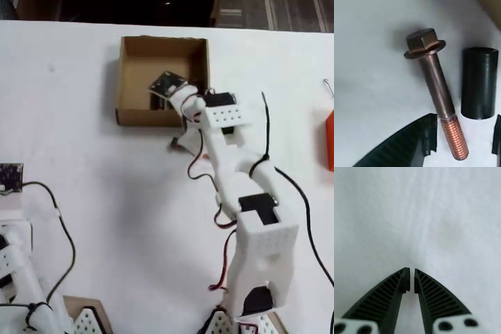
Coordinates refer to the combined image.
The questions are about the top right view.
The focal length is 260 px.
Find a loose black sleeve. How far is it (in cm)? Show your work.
Position in the image: (480, 83)
Edge pixels: (462, 82), (496, 83)
Size in the image = √((496 − 462)² + (83 − 82)²) = 34 px
True size ≈ 1.7 cm
Distance from the camera = focal length × true size / size in the image = 260 × 1.7 / 34 = 13.0 cm
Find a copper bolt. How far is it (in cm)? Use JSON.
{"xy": [435, 89], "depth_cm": 12.8}
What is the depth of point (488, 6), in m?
0.116
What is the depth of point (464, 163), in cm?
15.4
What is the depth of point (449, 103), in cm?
13.3
